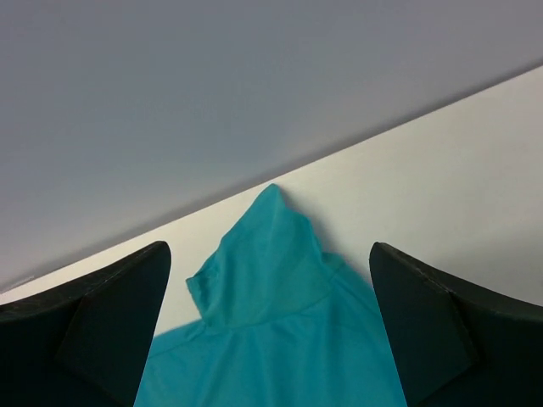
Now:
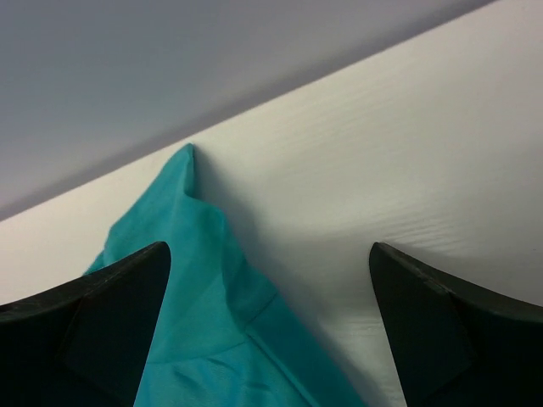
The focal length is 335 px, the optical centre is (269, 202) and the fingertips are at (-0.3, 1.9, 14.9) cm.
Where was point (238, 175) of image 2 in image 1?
[312, 200]
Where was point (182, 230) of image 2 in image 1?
[279, 232]
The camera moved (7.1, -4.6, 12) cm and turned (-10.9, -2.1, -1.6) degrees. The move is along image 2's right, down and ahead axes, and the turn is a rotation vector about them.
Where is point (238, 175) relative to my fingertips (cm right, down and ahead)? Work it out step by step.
Same point in image 1: (312, 200)
Lens distortion: small
With the camera's turn undone = (312, 200) rotated by (10.9, 2.1, 1.6) degrees = (326, 137)
Shift in x = 326 − 238 = 88 px
Pixels from centre = 326 − 269 = 57 px
Depth = (focal length × move right − pixels from centre × move ahead) / shift = (335 × 7.1 − 57 × 12) / 88 = (2378.5 − 684) / 88 = 1694.5 / 88 = 19.3 cm
Right of the camera = (x − centre x) × depth / focal length = (238 − 269) × 19.3 / 335 = -1.8 cm
Down from the camera = (y − centre y) × depth / focal length = (175 − 202) × 19.3 / 335 = -1.6 cm
Offset = (right, down, depth) − fingertips = (-1.8, -1.6, 19.3) − (-0.3, 1.9, 14.9) = (-1.5, -3.5, 4.4) cm
Would the fingertips close on that exact spot? no
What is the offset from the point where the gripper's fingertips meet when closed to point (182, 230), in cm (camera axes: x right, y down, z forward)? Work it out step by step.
Same point in image 1: (279, 232)
Lens distortion: small
With the camera's turn undone = (279, 232) rotated by (10.9, 2.1, 1.6) degrees = (291, 169)
Shift in x = 291 − 182 = 109 px
Pixels from centre = 291 − 269 = 22 px
Depth = (focal length × move right − pixels from centre × move ahead) / shift = (335 × 7.1 − 22 × 12) / 109 = (2378.5 − 264) / 109 = 2114.5 / 109 = 19.4 cm
Right of the camera = (x − centre x) × depth / focal length = (182 − 269) × 19.4 / 335 = -5.0 cm
Down from the camera = (y − centre y) × depth / focal length = (230 − 202) × 19.4 / 335 = 1.6 cm
Offset = (right, down, depth) − fingertips = (-5.0, 1.6, 19.4) − (-0.3, 1.9, 14.9) = (-4.7, -0.3, 4.5) cm
Would the fingertips close on that exact spot? no
